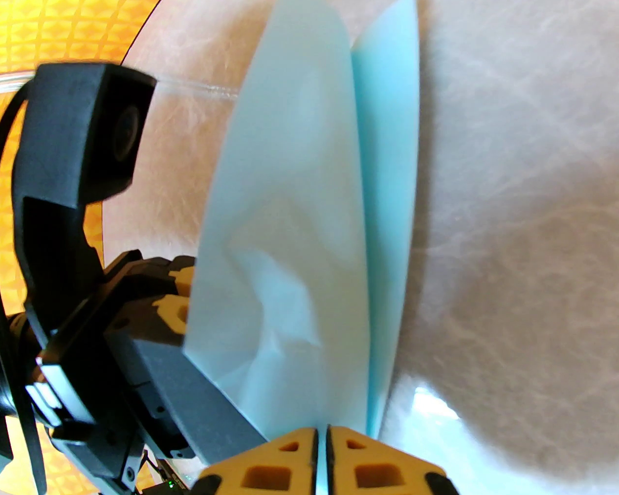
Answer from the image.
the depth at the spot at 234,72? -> 16.9 cm, roughly.
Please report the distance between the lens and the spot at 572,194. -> About 6.2 cm from the camera.
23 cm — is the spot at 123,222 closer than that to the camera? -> No.
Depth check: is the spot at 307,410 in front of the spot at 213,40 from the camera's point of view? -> Yes.
